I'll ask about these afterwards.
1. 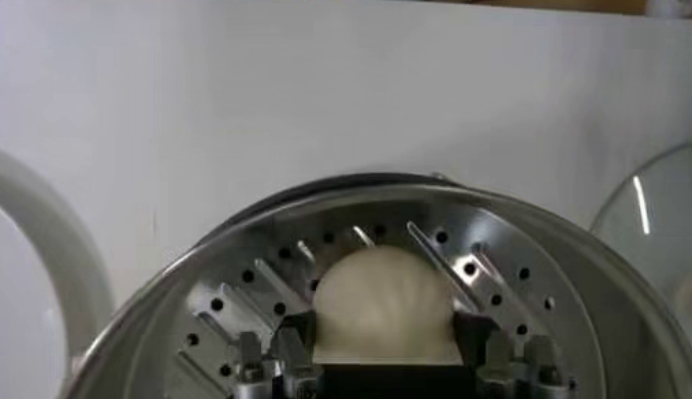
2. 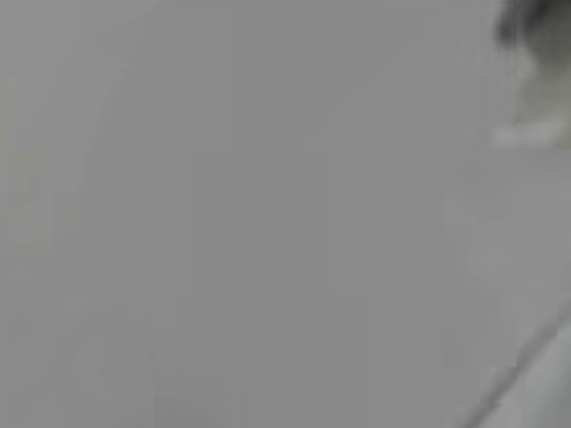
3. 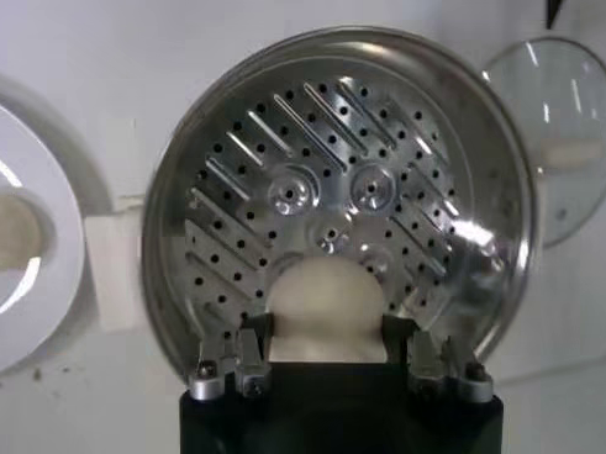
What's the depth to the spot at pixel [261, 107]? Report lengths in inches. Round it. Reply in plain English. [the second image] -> The depth at the spot at pixel [261, 107] is 25 inches.
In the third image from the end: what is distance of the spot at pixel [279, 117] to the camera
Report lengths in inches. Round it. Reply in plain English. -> Measured from the camera, the spot at pixel [279, 117] is 15 inches away.
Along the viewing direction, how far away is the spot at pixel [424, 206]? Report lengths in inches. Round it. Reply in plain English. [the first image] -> The spot at pixel [424, 206] sits 9 inches from the camera.
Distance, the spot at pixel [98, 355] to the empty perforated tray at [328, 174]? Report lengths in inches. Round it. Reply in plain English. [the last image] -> The spot at pixel [98, 355] and the empty perforated tray at [328, 174] sit about 14 inches from each other.
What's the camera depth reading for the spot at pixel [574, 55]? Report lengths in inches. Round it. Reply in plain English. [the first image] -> The camera sees the spot at pixel [574, 55] at a depth of 15 inches.
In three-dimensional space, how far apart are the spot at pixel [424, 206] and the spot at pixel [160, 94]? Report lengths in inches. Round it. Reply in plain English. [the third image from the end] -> distance from the spot at pixel [424, 206] to the spot at pixel [160, 94] is roughly 10 inches
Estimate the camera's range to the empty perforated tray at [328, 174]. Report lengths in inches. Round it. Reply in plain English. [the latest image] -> The empty perforated tray at [328, 174] is at a depth of 13 inches.
